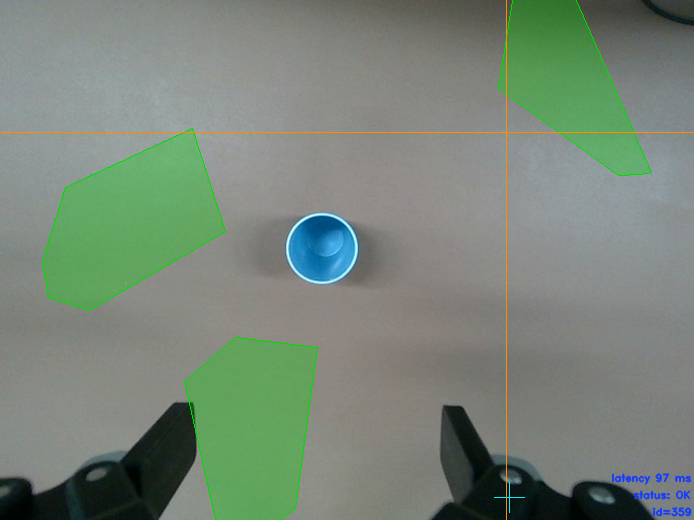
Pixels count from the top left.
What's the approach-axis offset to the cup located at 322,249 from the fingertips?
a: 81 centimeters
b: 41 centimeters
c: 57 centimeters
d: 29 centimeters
b: 41 centimeters
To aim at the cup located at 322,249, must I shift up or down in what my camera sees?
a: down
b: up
b: up
